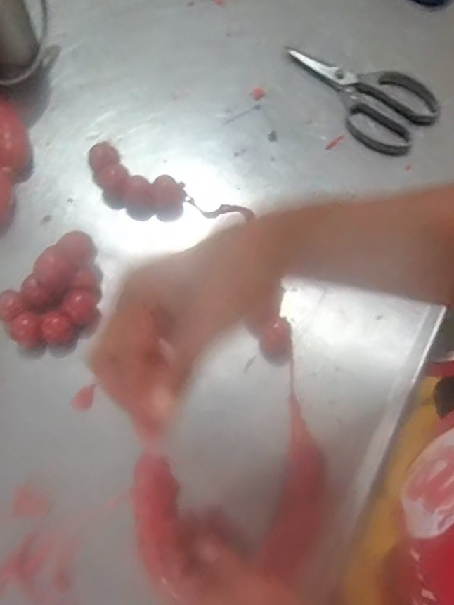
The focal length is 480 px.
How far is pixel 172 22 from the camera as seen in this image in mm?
667

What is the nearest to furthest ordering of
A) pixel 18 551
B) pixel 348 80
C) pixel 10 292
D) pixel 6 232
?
pixel 18 551
pixel 10 292
pixel 6 232
pixel 348 80

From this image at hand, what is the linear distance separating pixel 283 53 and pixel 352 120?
0.127 m

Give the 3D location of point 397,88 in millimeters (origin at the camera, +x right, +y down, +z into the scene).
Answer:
(205, -258, 634)

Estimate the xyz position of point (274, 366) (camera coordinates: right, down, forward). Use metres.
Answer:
(0.050, 0.070, 0.518)

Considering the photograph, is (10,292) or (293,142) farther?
(293,142)

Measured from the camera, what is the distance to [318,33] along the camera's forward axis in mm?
668

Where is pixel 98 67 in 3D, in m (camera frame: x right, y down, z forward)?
(-0.170, -0.306, 0.654)

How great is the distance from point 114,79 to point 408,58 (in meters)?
0.374

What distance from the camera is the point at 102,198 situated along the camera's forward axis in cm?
59.1

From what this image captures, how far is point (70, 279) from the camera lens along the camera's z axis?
0.513m

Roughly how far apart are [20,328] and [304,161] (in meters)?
0.386

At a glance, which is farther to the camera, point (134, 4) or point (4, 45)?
point (134, 4)

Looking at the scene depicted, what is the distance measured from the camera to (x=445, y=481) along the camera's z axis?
317mm

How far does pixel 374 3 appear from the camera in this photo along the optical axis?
0.703 metres

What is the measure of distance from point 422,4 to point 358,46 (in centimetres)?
11.5

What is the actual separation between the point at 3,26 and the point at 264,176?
1.208 ft

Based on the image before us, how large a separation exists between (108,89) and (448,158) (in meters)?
0.430

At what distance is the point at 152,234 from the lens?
573 mm

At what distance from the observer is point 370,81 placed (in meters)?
0.636

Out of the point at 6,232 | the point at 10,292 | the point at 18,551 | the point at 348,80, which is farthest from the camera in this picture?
the point at 348,80

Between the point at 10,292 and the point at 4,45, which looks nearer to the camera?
the point at 10,292

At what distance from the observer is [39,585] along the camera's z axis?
17.22 inches
